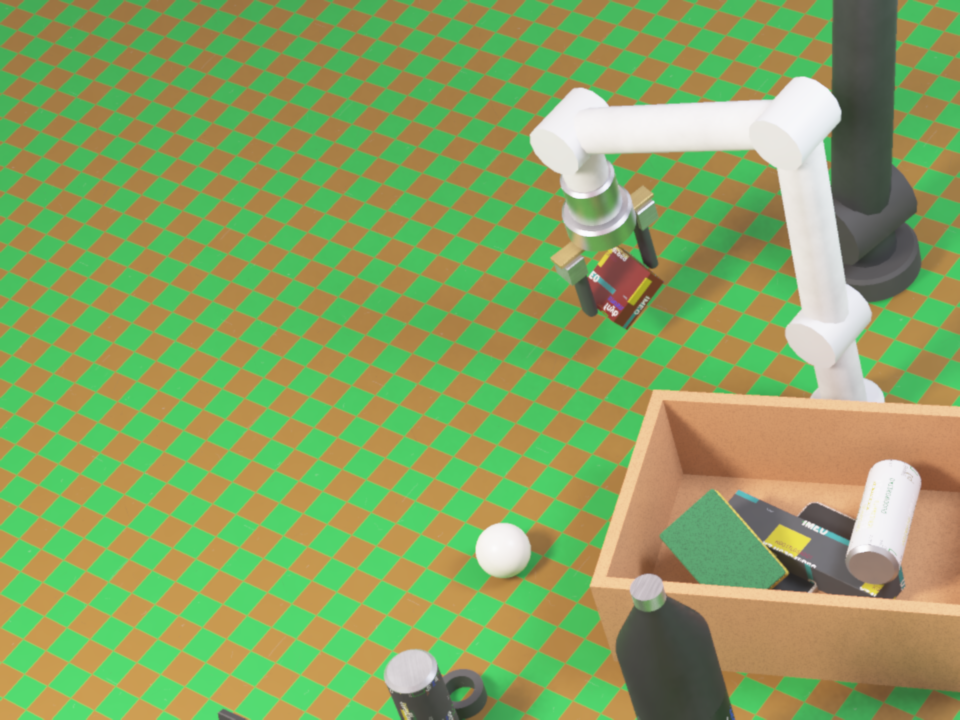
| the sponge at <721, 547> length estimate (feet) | 0.3 |
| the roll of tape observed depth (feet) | 10.0 |
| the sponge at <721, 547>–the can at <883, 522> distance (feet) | 0.5 |
